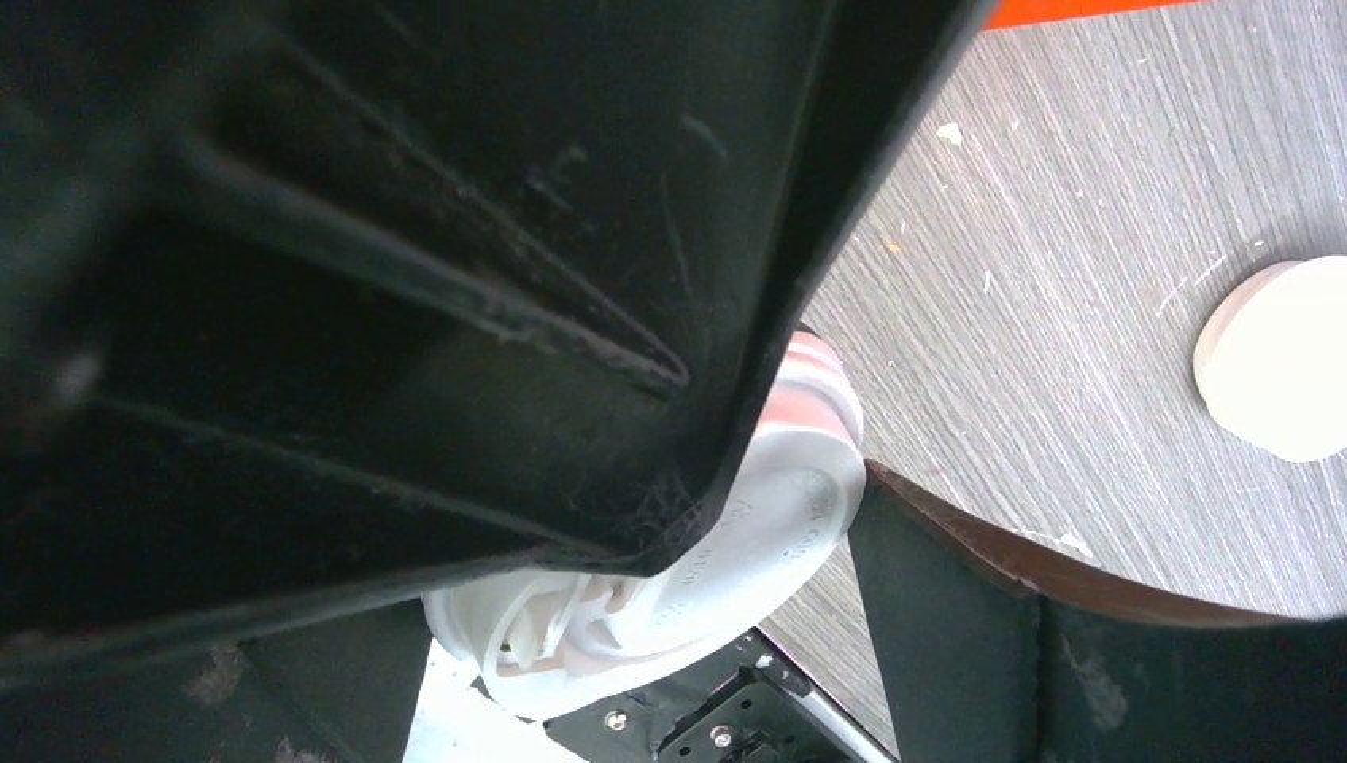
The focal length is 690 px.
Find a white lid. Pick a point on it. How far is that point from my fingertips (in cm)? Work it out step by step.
Where the fingertips would meet: pixel (651, 473), depth ≈ 14.9 cm
White lid: pixel (1269, 358), depth ≈ 29.2 cm
Ahead = object depth − fingertip depth = 29.2 − 14.9 = 14.3 cm
Right of the fingertips ≈ 26.3 cm
Down from the fingertips ≈ -3.2 cm
Total distance = √(ahead² + right² + down²) = √(14.3² + 26.3² + (-3.2)²) = 30.1 cm
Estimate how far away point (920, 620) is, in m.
0.106
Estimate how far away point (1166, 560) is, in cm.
38.1
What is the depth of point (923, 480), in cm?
32.1
